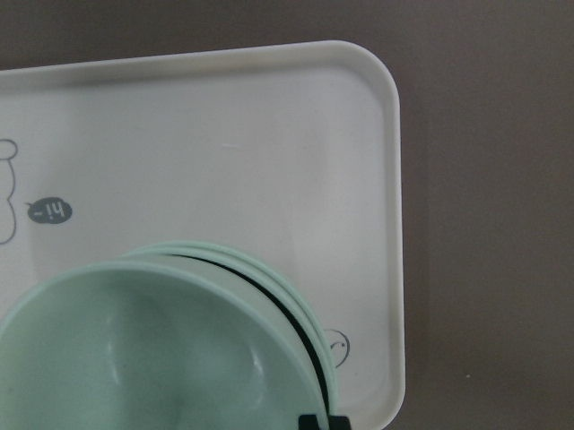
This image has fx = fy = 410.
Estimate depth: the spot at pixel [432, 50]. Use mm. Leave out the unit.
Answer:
215
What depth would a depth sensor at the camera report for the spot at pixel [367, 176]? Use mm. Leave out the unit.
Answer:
227
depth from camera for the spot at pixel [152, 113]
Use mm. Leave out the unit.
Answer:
232
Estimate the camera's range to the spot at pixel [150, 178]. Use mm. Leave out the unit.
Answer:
238
